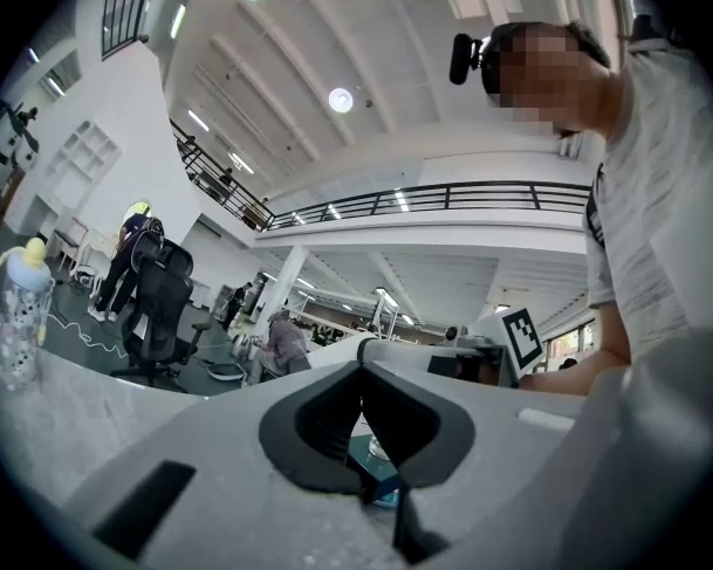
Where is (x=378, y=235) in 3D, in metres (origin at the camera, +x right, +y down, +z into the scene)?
(0.331, -0.735, 2.555)

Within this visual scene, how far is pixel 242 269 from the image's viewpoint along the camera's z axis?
581.8 centimetres

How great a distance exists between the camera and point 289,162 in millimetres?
5847

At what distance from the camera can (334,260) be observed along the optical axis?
4512mm

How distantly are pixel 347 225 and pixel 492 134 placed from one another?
397.6 centimetres

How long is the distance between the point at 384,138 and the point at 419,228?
391.0cm

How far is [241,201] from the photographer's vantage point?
4.809 m

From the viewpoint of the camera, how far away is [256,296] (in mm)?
6794

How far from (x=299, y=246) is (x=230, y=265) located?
371.9 cm

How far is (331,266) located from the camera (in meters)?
4.930

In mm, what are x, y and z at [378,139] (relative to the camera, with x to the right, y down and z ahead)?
(633, -4237, 4209)

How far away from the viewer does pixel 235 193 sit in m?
4.662

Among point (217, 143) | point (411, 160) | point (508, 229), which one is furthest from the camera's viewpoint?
point (217, 143)

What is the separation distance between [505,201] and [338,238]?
276.2 centimetres

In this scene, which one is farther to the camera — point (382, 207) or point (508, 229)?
point (382, 207)

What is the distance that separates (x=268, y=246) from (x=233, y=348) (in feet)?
9.012

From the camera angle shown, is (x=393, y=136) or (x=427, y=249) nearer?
(x=427, y=249)

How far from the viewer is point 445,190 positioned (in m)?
2.598

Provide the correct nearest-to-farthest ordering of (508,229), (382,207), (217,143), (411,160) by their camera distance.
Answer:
1. (508,229)
2. (382,207)
3. (411,160)
4. (217,143)

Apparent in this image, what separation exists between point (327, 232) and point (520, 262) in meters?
3.318

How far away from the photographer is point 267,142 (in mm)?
4980

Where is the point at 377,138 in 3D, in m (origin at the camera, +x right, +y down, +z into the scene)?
(0.607, -4.329, 4.253)

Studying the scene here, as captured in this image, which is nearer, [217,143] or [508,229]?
[508,229]
